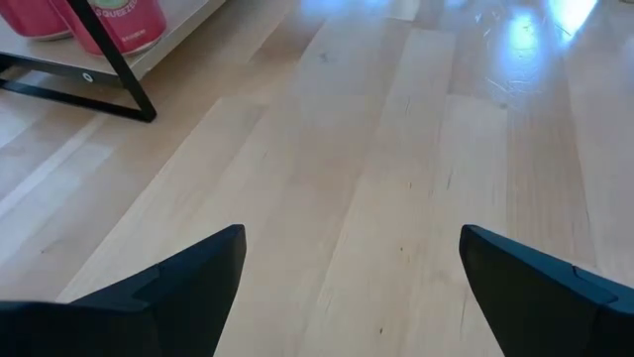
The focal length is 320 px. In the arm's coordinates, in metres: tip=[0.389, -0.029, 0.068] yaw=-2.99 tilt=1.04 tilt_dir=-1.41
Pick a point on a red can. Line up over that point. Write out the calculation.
Red can: pixel (131, 18)
Going straight down, the gripper lands at: (343, 310)
Offset right in the picture ≈ -0.140 m
Offset up in the picture ≈ 0.174 m
Picture right, in the arm's axes = (cos(yaw), sin(yaw)) = (cos(-2.99), sin(-2.99)) = (-0.989, -0.151)
Picture up, in the arm's axes = (-sin(yaw), cos(yaw)) = (0.151, -0.989)
Move = offset right × picture right + offset up × picture up = -0.140 × (-0.989, -0.151) + 0.174 × (0.151, -0.989) = (0.165, -0.151) m
Target = tip + move = (0.389, -0.029) + (0.165, -0.151) = (0.554, -0.180) m
Length of the move = √(0.165² + (-0.151)²) = 0.224 m
Lined up already (within 0.02 m)? 0.224 ≥ 0.02, so no
